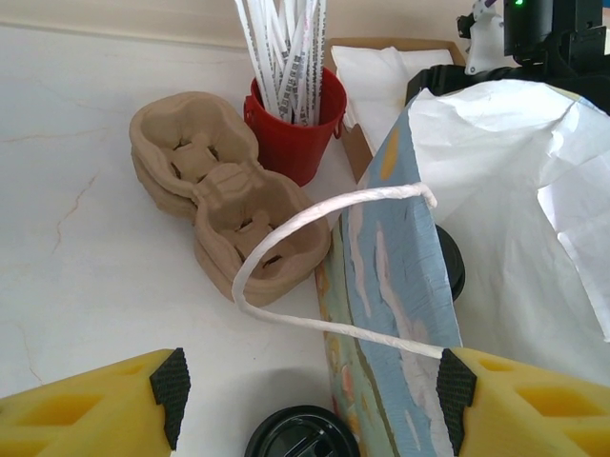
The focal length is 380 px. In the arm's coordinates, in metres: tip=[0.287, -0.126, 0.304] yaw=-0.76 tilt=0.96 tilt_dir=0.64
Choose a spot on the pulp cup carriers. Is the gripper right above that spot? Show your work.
Pulp cup carriers: at (220, 204)
Spot straight below the gripper: (238, 412)
Error right in the picture ~ -0.034 m
Error up in the picture ~ 0.164 m
Picture right, in the arm's axes = (cos(yaw), sin(yaw)) = (cos(-0.76), sin(-0.76)) = (0.725, -0.689)
Picture up, in the arm's axes = (-sin(yaw), cos(yaw)) = (0.689, 0.725)
Move = error right * picture right + error up * picture up = -0.034 * (0.725, -0.689) + 0.164 * (0.689, 0.725) = (0.088, 0.142) m
New position = tip + move = (0.287, -0.126) + (0.088, 0.142) = (0.375, 0.016) m
Distance to move = sqrt(0.088**2 + 0.142**2) = 0.167 m
Lined up (within 0.02 m)? 0.167 >= 0.02, so no
